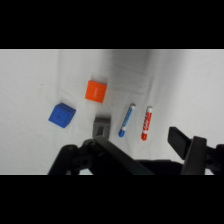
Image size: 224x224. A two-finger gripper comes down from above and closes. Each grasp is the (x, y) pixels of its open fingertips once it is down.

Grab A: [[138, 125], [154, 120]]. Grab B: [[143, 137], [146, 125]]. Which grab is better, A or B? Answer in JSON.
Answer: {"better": "A", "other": "too_narrow"}

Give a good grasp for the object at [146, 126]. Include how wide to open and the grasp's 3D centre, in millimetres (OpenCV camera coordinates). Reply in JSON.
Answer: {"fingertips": [[140, 123], [151, 125]], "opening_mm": 39, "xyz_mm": [122, 40, 438]}

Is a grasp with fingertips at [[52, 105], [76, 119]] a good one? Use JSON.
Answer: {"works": true}

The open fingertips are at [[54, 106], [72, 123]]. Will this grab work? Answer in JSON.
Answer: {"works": true}

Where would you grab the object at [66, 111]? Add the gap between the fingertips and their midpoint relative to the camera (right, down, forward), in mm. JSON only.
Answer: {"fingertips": [[52, 108], [74, 120]], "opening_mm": 79, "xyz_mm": [-162, 4, 401]}

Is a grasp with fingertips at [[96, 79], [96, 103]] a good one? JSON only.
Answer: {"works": true}

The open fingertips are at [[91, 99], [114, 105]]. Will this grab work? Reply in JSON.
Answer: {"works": false, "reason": "finger_hits_object"}

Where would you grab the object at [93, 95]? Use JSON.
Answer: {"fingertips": [[84, 88], [108, 94]]}

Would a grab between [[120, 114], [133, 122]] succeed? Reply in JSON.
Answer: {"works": true}

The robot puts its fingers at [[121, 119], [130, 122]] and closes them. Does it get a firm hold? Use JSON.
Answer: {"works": true}

